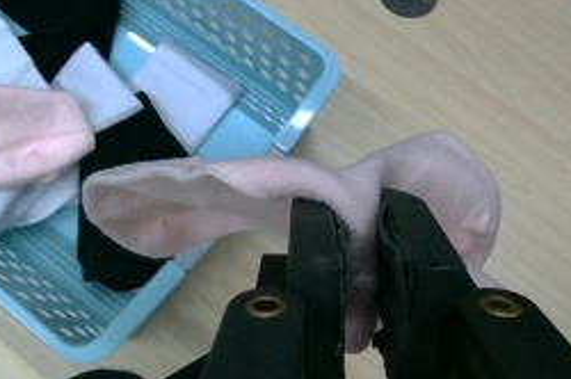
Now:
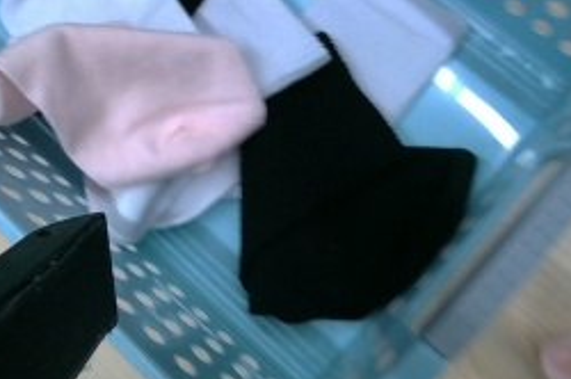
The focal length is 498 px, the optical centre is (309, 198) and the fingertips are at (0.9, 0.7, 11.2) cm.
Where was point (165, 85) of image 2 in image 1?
[21, 123]
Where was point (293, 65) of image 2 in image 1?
[116, 111]
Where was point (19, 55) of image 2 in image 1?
out of view
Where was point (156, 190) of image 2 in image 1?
[15, 196]
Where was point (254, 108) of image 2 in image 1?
[87, 138]
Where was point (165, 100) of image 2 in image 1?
[21, 133]
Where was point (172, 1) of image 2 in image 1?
[34, 70]
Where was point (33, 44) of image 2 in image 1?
out of view
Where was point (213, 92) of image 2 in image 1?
[57, 127]
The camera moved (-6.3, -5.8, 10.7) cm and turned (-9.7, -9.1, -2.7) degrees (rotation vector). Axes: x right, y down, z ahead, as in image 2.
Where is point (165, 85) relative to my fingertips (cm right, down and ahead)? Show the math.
In image 1: (21, 123)
Lens distortion: small
Without the rotation = (21, 123) rotated by (9.7, 9.1, 2.7) degrees = (115, 31)
Disparity in y = 31 − 85 = -54 px
Pixels from centre = 31 − 198 = -167 px
Depth = (focal length × move down − pixels from centre × move ahead) / disparity = (498 × (-5.8) − (-167) × 10.7) / (-54) = (-2888.4 − (-1786.9)) / (-54) = -1101.5 / (-54) = 20.4 cm
Right of the camera = (x − centre x) × depth / focal length = (165 − 309) × 20.4 / 498 = -5.9 cm
Down from the camera = (y − centre y) × depth / focal length = (85 − 198) × 20.4 / 498 = -4.6 cm
From the fingertips = (right, down, depth) − fingertips = (-5.9, -4.6, 20.4) − (0.9, 0.7, 11.2) = (-6.8, -5.3, 9.2) cm
Between the fingers? no
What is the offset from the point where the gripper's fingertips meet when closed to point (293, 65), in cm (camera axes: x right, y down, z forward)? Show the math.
In image 1: (116, 111)
Lens distortion: small
Without the rotation = (116, 111) rotated by (9.7, 9.1, 2.7) degrees = (202, 20)
Disparity in x = 202 − 293 = -91 px
Pixels from centre = 202 − 309 = -107 px
Depth = (focal length × move right − pixels from centre × move ahead) / disparity = (498 × (-6.3) − (-107) × 10.7) / (-91) = (-3137.4 − (-1144.9)) / (-91) = -1992.5 / (-91) = 21.9 cm
Right of the camera = (x − centre x) × depth / focal length = (293 − 309) × 21.9 / 498 = -0.7 cm
Down from the camera = (y − centre y) × depth / focal length = (65 − 198) × 21.9 / 498 = -5.8 cm
From the fingertips = (right, down, depth) − fingertips = (-0.7, -5.8, 21.9) − (0.9, 0.7, 11.2) = (-1.6, -6.5, 10.7) cm
Between the fingers? no
